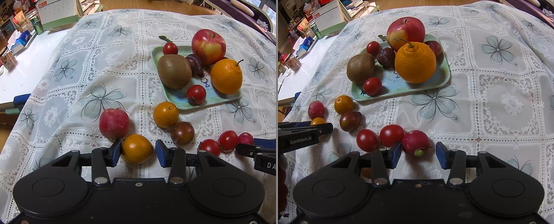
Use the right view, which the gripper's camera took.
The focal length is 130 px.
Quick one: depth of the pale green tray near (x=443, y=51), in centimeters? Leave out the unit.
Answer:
23.6
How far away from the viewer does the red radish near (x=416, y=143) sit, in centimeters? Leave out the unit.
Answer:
15.3
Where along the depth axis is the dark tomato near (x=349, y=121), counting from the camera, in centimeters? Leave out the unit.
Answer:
19.0
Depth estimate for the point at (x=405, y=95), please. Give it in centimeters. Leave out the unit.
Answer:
21.6
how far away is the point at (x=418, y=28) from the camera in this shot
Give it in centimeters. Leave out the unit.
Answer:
19.4
